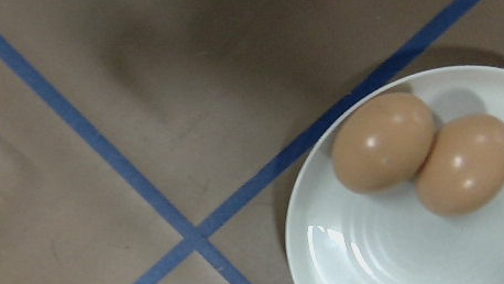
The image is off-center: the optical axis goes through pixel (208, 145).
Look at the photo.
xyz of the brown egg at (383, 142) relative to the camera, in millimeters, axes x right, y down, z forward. [86, -2, 250]
